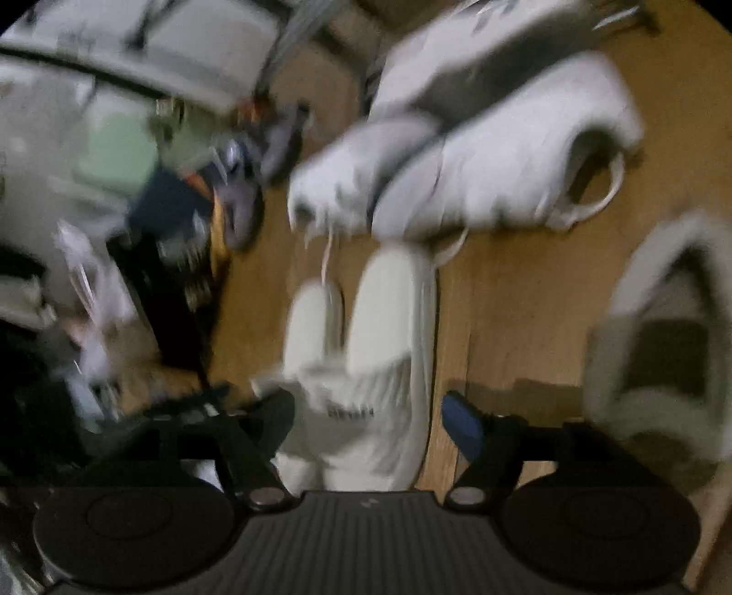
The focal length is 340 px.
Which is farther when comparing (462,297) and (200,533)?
(462,297)

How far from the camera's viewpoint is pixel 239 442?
80mm

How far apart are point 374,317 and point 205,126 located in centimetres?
86.9

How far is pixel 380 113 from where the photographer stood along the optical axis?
1.062 feet

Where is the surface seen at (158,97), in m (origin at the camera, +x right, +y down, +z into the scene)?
(-0.791, -0.834, 0.917)

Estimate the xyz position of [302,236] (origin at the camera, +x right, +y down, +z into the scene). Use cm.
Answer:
(-11.2, -14.1, 57.1)

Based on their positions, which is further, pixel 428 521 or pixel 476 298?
pixel 476 298

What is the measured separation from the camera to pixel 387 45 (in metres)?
0.550

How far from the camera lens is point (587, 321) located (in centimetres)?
21.7

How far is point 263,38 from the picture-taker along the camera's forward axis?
137.0 centimetres

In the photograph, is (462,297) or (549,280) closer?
(549,280)

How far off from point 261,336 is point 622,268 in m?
0.548

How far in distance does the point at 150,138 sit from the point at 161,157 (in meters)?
0.103

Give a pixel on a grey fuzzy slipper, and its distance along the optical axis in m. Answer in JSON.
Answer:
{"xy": [663, 348], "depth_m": 0.161}

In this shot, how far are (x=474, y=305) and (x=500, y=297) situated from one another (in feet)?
0.087

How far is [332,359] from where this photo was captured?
39.8cm

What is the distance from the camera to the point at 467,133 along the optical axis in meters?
0.239

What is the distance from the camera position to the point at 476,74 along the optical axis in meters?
0.256
